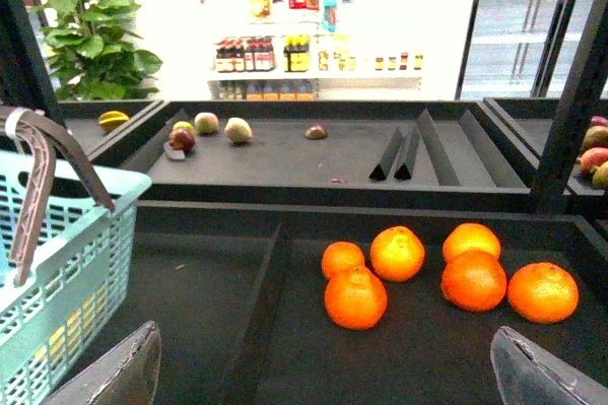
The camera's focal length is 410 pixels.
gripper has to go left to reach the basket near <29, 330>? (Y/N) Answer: Y
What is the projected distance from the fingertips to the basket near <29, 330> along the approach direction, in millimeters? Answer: 192 millimeters
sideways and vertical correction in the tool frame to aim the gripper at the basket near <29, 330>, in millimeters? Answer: 240 millimeters left and 169 millimeters down
